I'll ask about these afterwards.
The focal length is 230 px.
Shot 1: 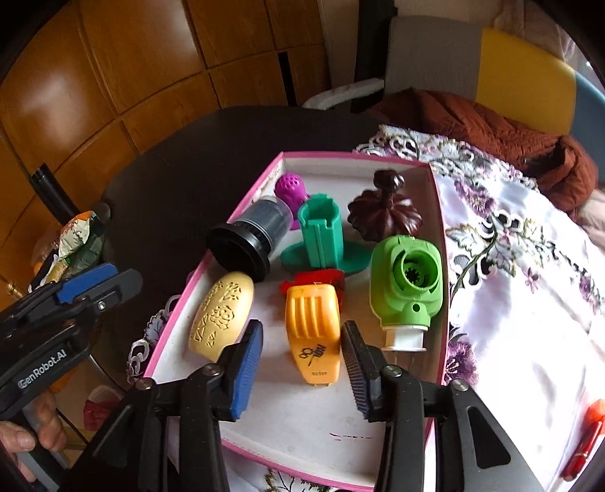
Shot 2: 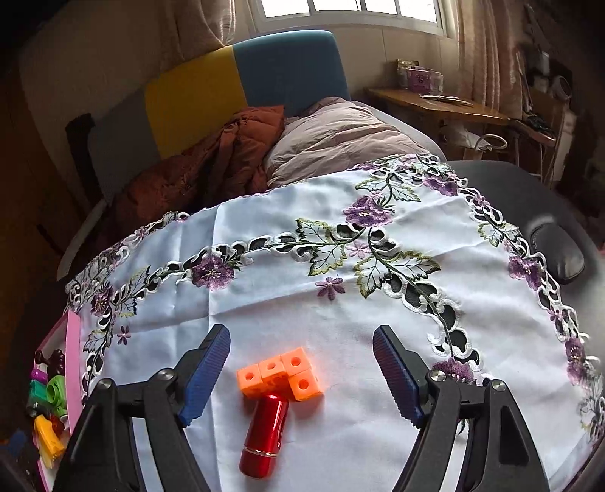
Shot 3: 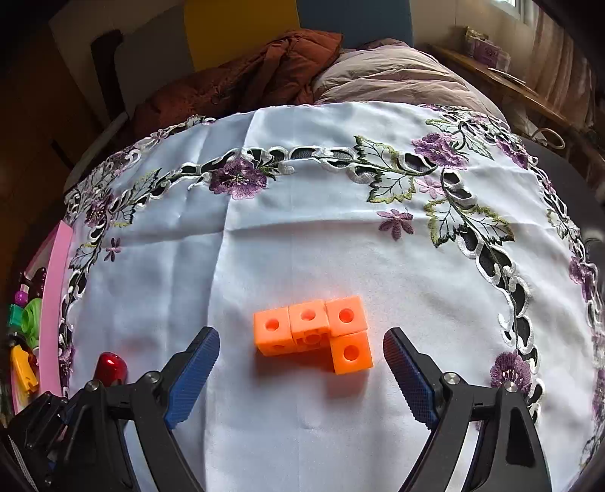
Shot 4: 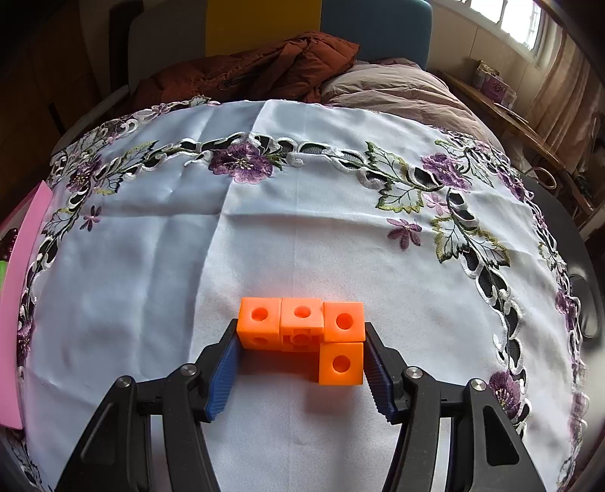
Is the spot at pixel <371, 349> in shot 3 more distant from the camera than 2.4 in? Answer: Yes.
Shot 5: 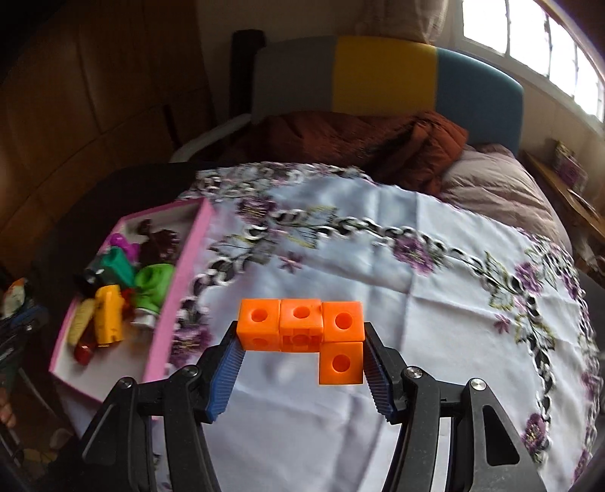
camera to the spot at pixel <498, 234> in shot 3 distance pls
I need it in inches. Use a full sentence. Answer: Looking through the camera, the spot at pixel <498, 234> in shot 3 is about 5.8 in away.
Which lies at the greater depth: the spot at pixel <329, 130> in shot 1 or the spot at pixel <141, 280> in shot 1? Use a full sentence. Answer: Ranking the spot at pixel <329, 130> in shot 1 and the spot at pixel <141, 280> in shot 1 by depth, the farther comes out as the spot at pixel <329, 130> in shot 1.
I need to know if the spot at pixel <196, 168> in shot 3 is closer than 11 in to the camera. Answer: Yes.
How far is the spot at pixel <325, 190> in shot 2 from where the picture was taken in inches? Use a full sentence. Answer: The spot at pixel <325, 190> in shot 2 is at a depth of 13.4 in.
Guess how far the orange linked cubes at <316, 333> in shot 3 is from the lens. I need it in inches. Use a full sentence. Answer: The range from the camera to the orange linked cubes at <316, 333> in shot 3 is 4.6 in.
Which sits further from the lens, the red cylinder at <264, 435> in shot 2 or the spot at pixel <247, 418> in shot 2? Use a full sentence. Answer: As for the spot at pixel <247, 418> in shot 2 and the red cylinder at <264, 435> in shot 2, the farther away is the spot at pixel <247, 418> in shot 2.
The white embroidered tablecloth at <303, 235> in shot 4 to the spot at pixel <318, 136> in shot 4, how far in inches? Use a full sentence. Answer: The vector from the white embroidered tablecloth at <303, 235> in shot 4 to the spot at pixel <318, 136> in shot 4 has a length of 5.1 in.
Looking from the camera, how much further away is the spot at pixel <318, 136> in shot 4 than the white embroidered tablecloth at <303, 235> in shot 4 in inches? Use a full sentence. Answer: Depth-wise, the spot at pixel <318, 136> in shot 4 exceeds the white embroidered tablecloth at <303, 235> in shot 4 by 2.4 in.
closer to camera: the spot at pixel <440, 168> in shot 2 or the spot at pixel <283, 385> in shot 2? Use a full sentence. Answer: Of the spot at pixel <440, 168> in shot 2 and the spot at pixel <283, 385> in shot 2, the one in front from the camera's view is the spot at pixel <283, 385> in shot 2.
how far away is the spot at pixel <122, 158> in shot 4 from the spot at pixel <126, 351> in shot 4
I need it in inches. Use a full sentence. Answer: Measured in 3D, the distance from the spot at pixel <126, 351> in shot 4 to the spot at pixel <122, 158> in shot 4 is 8.7 in.
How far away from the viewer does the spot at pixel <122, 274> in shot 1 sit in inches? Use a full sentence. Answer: The spot at pixel <122, 274> in shot 1 is at a depth of 4.6 in.
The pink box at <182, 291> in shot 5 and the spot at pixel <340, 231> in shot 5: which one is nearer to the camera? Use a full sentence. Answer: The pink box at <182, 291> in shot 5 and the spot at pixel <340, 231> in shot 5 differ in depth, and the closer of them is the pink box at <182, 291> in shot 5.
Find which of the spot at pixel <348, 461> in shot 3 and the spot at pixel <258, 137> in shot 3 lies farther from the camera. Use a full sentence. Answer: Of the spot at pixel <348, 461> in shot 3 and the spot at pixel <258, 137> in shot 3, the one farther from the camera is the spot at pixel <258, 137> in shot 3.
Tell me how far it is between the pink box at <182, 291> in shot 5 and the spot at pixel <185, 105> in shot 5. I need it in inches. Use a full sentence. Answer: The actual distance between the pink box at <182, 291> in shot 5 and the spot at pixel <185, 105> in shot 5 is close to 52.1 in.
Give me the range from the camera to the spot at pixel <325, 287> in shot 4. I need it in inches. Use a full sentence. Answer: The range from the camera to the spot at pixel <325, 287> in shot 4 is 5.3 in.
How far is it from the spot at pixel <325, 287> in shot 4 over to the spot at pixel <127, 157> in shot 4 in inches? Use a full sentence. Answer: The real-world distance between the spot at pixel <325, 287> in shot 4 and the spot at pixel <127, 157> in shot 4 is approximately 10.1 in.
